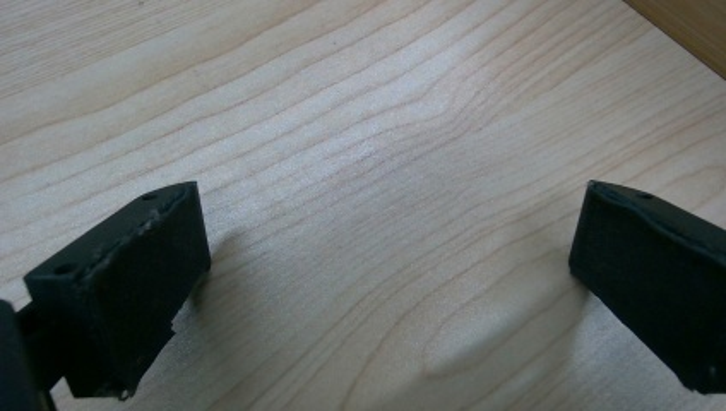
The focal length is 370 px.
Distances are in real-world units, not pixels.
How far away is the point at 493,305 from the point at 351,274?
3.6 centimetres

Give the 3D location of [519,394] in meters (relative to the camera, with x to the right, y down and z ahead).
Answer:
(0.036, 0.043, 0.084)

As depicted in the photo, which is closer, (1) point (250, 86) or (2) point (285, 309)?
(2) point (285, 309)

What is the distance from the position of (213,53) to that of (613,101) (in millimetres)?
127

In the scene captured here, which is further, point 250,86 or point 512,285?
point 250,86

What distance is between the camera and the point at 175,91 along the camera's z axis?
114 mm

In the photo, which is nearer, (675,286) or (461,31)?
(675,286)

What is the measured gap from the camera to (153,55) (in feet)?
0.392

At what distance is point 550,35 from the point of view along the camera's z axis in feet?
0.407

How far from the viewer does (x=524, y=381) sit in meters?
0.085

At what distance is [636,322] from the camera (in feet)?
0.230

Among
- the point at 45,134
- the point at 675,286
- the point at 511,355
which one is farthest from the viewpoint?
the point at 45,134

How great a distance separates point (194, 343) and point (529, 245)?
87mm

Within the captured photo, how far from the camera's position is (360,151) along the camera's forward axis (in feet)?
0.351

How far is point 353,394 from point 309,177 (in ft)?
0.184

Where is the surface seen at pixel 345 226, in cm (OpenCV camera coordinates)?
(-0.5, 0.6, 9.9)

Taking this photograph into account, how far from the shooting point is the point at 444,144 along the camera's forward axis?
108 millimetres

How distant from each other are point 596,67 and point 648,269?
0.081 m

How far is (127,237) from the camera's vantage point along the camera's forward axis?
0.200ft

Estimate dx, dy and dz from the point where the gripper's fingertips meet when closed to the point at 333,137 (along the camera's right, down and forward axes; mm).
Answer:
(-13, -15, 1)

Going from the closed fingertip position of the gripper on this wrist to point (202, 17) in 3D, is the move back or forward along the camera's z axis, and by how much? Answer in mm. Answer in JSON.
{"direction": "forward", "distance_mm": 18}

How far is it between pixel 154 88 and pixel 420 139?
3.28 inches

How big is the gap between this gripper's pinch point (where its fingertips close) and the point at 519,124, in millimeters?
47

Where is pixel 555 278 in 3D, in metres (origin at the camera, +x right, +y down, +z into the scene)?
(0.049, 0.018, 0.094)

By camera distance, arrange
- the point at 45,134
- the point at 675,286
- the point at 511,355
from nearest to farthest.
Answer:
the point at 675,286, the point at 511,355, the point at 45,134

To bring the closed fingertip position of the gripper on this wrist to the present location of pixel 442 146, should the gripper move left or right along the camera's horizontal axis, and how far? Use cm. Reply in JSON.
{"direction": "right", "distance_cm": 1.8}

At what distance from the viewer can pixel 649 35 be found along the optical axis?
0.407 ft
